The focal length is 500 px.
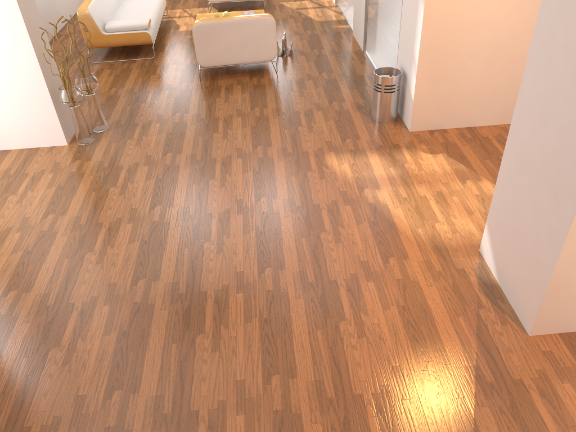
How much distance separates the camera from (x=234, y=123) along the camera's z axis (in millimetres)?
4836

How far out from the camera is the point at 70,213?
3770mm

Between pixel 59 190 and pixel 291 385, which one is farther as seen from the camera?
pixel 59 190

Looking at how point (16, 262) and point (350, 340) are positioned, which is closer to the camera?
point (350, 340)

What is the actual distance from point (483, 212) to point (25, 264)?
10.4 ft

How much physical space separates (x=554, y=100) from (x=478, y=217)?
1.35m

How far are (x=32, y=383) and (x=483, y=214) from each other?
3001mm

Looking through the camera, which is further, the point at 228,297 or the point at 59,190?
the point at 59,190

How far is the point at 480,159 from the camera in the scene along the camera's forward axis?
4120 mm

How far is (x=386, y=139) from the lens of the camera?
4.46 meters

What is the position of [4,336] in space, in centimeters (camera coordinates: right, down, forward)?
(-162, 69, 284)

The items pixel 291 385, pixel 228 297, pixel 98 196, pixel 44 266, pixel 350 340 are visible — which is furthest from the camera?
pixel 98 196

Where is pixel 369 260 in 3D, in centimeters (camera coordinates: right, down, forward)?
(53, 29, 321)

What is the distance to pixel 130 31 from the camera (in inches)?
243

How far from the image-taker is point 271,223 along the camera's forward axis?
3.57 metres

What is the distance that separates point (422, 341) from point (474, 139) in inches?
92.8

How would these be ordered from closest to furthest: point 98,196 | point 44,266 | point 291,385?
point 291,385
point 44,266
point 98,196

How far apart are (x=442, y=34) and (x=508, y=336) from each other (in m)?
2.51

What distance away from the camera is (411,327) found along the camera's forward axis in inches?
109

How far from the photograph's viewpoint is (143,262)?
3.29 metres

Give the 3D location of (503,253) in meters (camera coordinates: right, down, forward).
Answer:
(1.25, 0.22, 2.91)

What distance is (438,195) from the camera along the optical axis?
3.74m

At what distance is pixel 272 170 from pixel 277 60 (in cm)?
253
